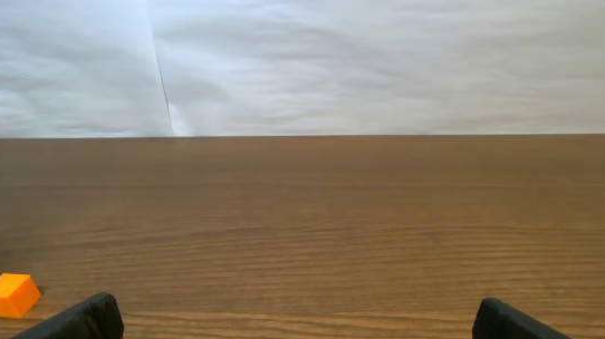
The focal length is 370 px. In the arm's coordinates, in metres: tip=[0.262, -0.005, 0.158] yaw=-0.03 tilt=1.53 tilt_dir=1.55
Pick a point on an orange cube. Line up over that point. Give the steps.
Orange cube: at (11, 294)
Spot straight below the gripper: below the picture
Gap right in the picture ≈ -0.247 m
Gap up in the picture ≈ 0.148 m
Picture right, in the arm's axes = (cos(yaw), sin(yaw)) = (cos(-0.03), sin(-0.03)) = (1.000, -0.030)
Picture up, in the arm's axes = (-sin(yaw), cos(yaw)) = (0.030, 1.000)
Move = gap right × picture right + gap up × picture up = -0.247 × (1.000, -0.030) + 0.148 × (0.030, 1.000) = (-0.243, 0.155) m
Goal = tip + move = (0.262, -0.005) + (-0.243, 0.155) = (0.019, 0.150) m
Length of the move = √((-0.243)² + 0.155²) = 0.288 m
Lined up to begin with (within 0.02 m)? 0.288 ≥ 0.02, so no
